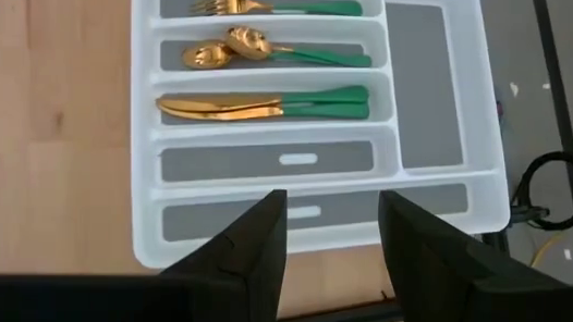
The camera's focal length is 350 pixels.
Q: Reading this photo left to right like a line of text, which comes first, the spoon @ <206, 57> or the handle @ <337, 111>?
A: The spoon.
Q: Is the x-value of the fork @ <226, 3> larger than that of the handle @ <337, 111> in the image?
A: No.
Q: Seen from the wrist camera, if a straight sideways move brings the gripper against the fork @ <226, 3>, which side of the fork @ <226, 3>, left or right, gets touched?
A: Right.
